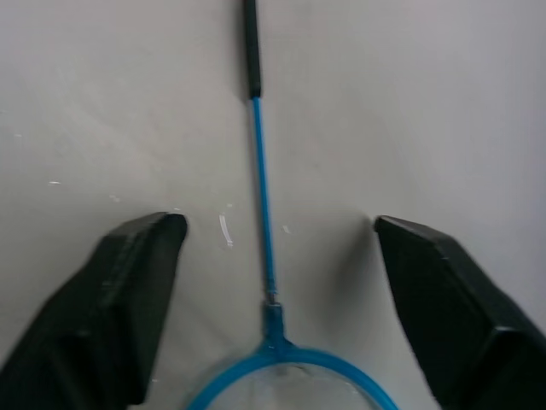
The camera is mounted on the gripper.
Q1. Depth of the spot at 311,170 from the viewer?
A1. 10.4 centimetres

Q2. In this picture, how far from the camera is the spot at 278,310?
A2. 9.7 centimetres

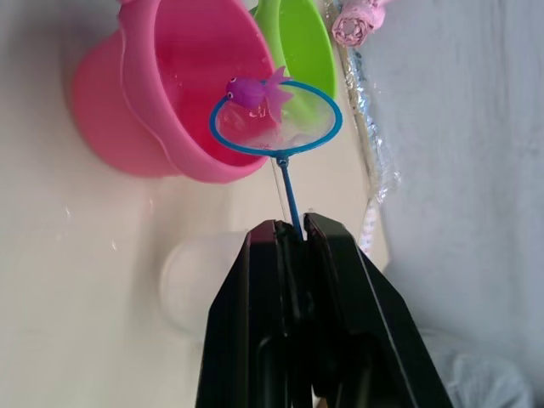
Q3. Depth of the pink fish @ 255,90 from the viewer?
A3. 18.7 centimetres

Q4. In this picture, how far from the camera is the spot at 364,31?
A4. 52.8 centimetres

